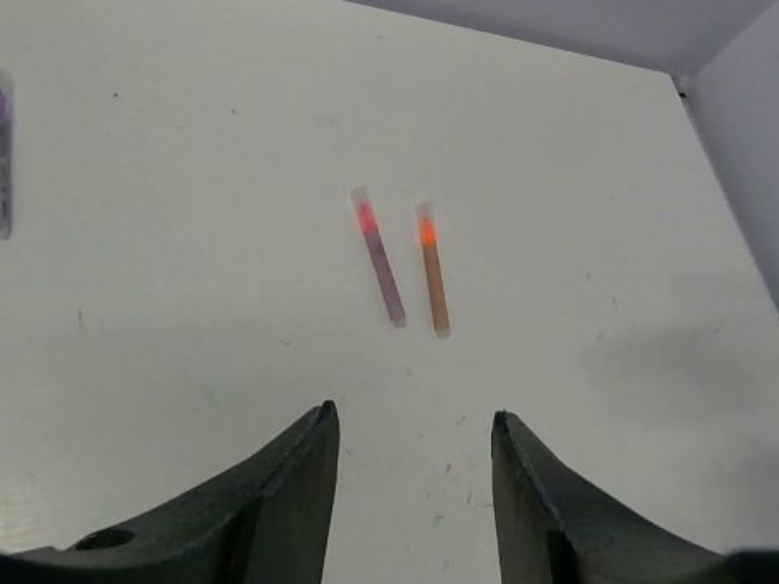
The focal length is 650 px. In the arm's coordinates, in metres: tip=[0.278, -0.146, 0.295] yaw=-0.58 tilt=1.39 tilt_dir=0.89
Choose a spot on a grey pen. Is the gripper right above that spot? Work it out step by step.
Grey pen: pixel (0, 85)
Going straight down, the gripper lands at: (193, 575)
Offset right in the picture ≈ -0.178 m
Offset up in the picture ≈ 0.288 m
Picture right, in the arm's axes = (cos(yaw), sin(yaw)) = (cos(-0.58), sin(-0.58)) = (0.836, -0.548)
Picture up, in the arm's axes = (-sin(yaw), cos(yaw)) = (0.548, 0.836)
Move = offset right · picture right + offset up · picture up = -0.178 · (0.836, -0.548) + 0.288 · (0.548, 0.836) = (0.009, 0.338) m
Target = tip + move = (0.278, -0.146) + (0.009, 0.338) = (0.287, 0.192) m
Distance to move = √(0.009² + 0.338²) = 0.338 m
Lined up (within 0.02 m)? 0.338 ≥ 0.02, so no
